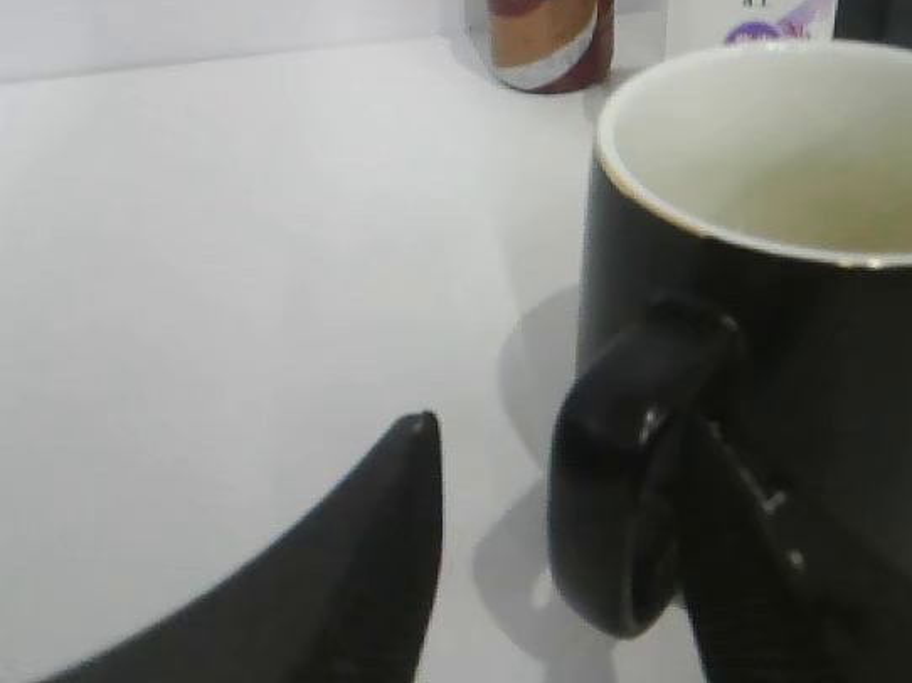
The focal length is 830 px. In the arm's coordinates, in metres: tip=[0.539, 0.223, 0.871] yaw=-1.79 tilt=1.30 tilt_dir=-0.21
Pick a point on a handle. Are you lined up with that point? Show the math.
Handle: at (631, 500)
Going straight down, the gripper lands at: (557, 495)
Error right in the image ≈ 0.010 m
Error up in the image ≈ -0.007 m
Image right, in the arm's axes = (cos(yaw), sin(yaw)) = (cos(-1.79), sin(-1.79)) = (-0.217, -0.976)
Image up, in the arm's axes = (-sin(yaw), cos(yaw)) = (0.976, -0.217)
Move = error right × image right + error up × image up = 0.010 × (-0.217, -0.976) + (-0.007) × (0.976, -0.217) = (-0.009, -0.008) m
New position = tip + move = (0.539, 0.223) + (-0.009, -0.008) = (0.530, 0.215) m
Length of the move = √((-0.009)² + (-0.008)²) = 0.012 m
Lined up (within 0.02 m)? 0.012 < 0.02, so yes
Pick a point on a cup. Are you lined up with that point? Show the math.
Cup: at (842, 298)
Going straight down, the gripper lands at: (557, 495)
Error right in the image ≈ 0.038 m
Error up in the image ≈ 0.012 m
Image right, in the arm's axes = (cos(yaw), sin(yaw)) = (cos(-1.79), sin(-1.79)) = (-0.217, -0.976)
Image up, in the arm's axes = (-sin(yaw), cos(yaw)) = (0.976, -0.217)
Move = error right × image right + error up × image up = 0.038 × (-0.217, -0.976) + 0.012 × (0.976, -0.217) = (0.003, -0.040) m
New position = tip + move = (0.539, 0.223) + (0.003, -0.040) = (0.542, 0.183) m
Length of the move = √(0.003² + (-0.040)²) = 0.040 m
Lined up (within 0.02 m)? 0.040 ≥ 0.02, so no
